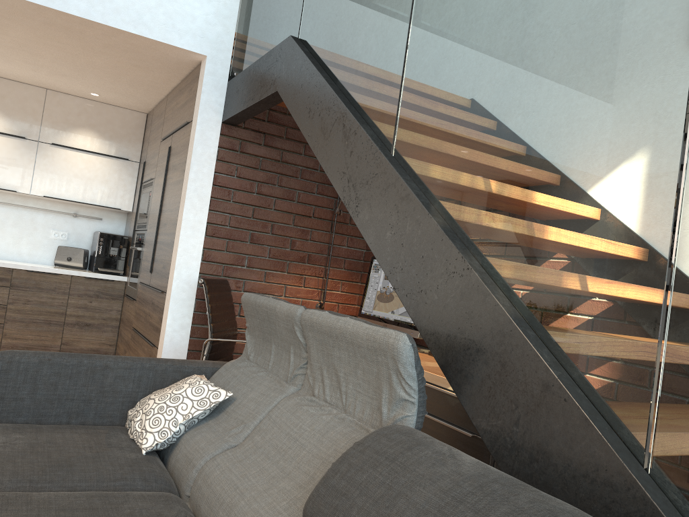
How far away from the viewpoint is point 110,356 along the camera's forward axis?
7.97 ft

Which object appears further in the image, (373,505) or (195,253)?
(195,253)

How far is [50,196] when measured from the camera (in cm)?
530

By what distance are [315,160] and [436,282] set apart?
2.71m

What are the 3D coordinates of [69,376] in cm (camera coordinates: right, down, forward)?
(-107, 46, 232)

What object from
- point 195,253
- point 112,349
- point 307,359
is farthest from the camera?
point 112,349

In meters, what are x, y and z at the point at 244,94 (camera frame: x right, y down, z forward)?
(-0.59, -0.97, 3.53)

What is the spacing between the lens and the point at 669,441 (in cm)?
108

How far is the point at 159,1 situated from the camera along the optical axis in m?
3.69

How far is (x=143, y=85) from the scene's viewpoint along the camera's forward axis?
4.72 m

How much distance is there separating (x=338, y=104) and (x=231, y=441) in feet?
4.38

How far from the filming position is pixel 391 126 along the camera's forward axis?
2.09 m

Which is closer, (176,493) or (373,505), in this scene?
(373,505)

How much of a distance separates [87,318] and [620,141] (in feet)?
16.2

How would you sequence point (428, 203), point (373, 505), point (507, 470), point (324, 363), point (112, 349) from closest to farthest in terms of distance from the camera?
point (373, 505) → point (507, 470) → point (428, 203) → point (324, 363) → point (112, 349)

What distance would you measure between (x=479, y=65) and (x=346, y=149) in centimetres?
69

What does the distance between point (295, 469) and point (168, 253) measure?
8.68ft

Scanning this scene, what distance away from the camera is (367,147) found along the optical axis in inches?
83.6

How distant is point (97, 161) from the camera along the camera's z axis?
5.48m

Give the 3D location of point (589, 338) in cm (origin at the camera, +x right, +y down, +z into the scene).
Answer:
(52, 17, 125)

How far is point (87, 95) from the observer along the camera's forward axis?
529 centimetres

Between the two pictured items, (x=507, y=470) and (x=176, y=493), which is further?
(x=176, y=493)

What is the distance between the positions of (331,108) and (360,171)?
44cm
